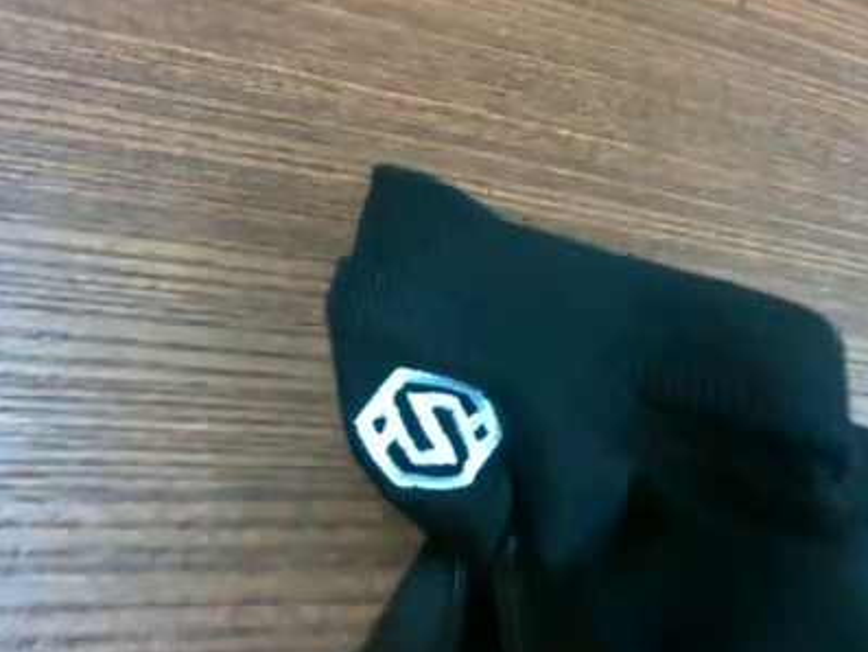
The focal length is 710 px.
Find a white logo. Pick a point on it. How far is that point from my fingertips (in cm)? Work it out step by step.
Where the fingertips would meet: at (483, 553), depth ≈ 9.5 cm
White logo: at (431, 456), depth ≈ 9.8 cm
Forward = object depth - fingertip depth = 9.8 - 9.5 = 0.3 cm
Right of the fingertips ≈ -0.7 cm
Down from the fingertips ≈ -1.2 cm
Total distance = sqrt(forward^2 + right^2 + down^2) = sqrt(0.3^2 + (-0.7)^2 + (-1.2)^2) = 1.4 cm
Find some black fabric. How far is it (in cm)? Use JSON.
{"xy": [694, 541], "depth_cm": 11.3}
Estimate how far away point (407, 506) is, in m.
0.097
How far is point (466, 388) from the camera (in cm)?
10.4
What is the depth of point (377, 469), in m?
0.099
